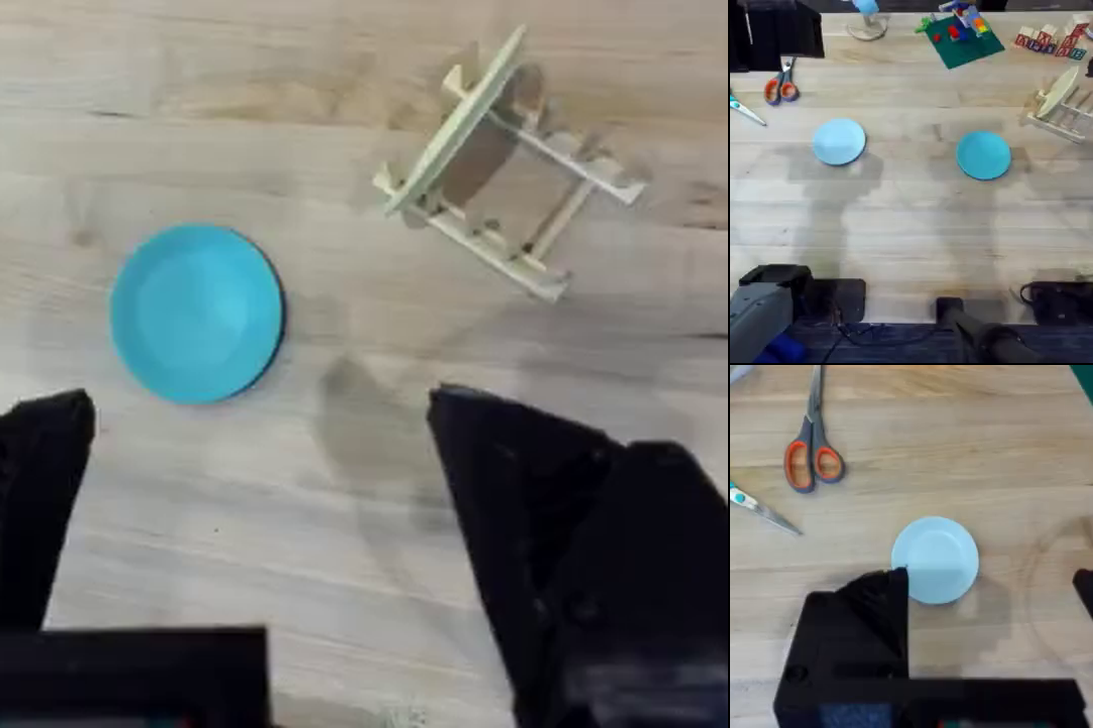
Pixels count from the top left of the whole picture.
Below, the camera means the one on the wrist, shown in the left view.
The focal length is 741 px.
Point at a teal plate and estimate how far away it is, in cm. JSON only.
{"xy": [197, 314], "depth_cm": 47.6}
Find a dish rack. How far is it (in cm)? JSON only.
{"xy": [506, 173], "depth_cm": 43.5}
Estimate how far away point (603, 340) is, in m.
0.425
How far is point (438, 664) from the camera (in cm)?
44.8
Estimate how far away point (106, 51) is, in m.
0.494
